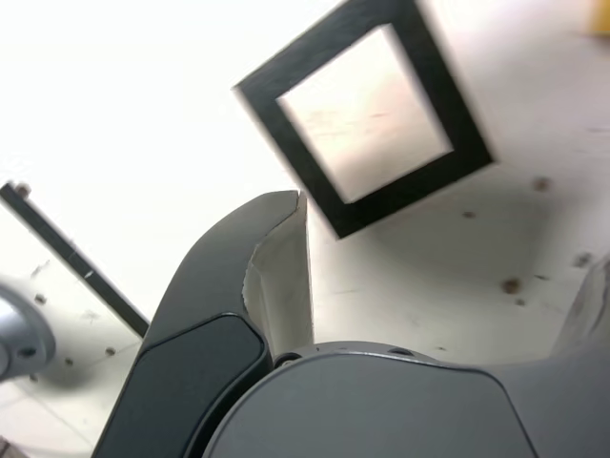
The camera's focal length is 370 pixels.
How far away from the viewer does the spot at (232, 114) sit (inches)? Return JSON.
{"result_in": 8.0}
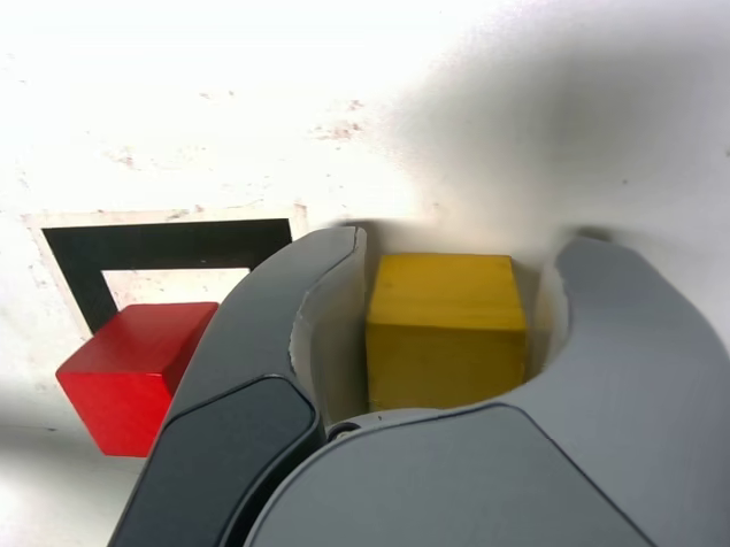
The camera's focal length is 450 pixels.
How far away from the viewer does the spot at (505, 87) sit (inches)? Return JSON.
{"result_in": 4.7}
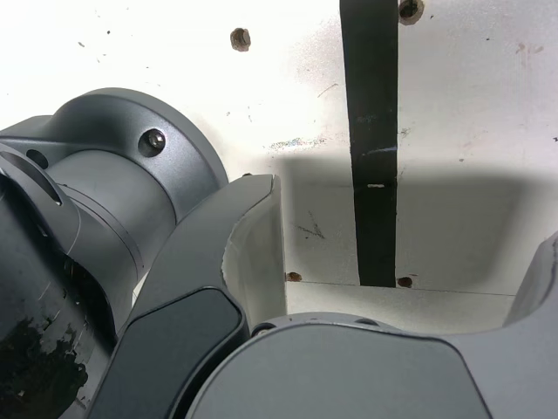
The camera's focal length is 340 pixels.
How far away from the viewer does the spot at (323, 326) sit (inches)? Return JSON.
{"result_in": 2.4}
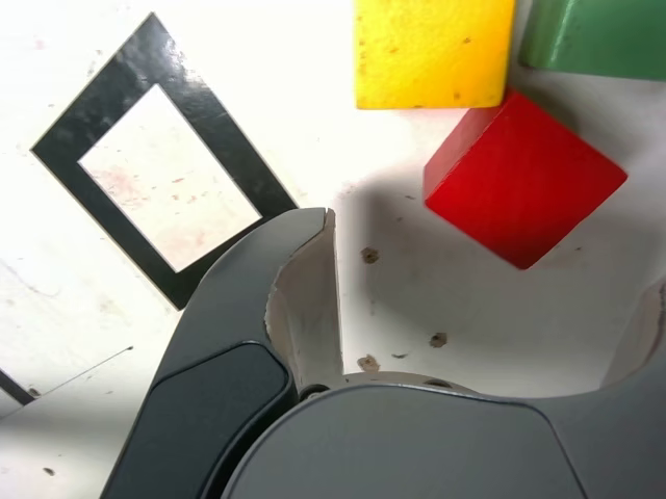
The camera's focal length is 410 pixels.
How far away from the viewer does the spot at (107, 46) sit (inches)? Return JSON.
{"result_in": 6.4}
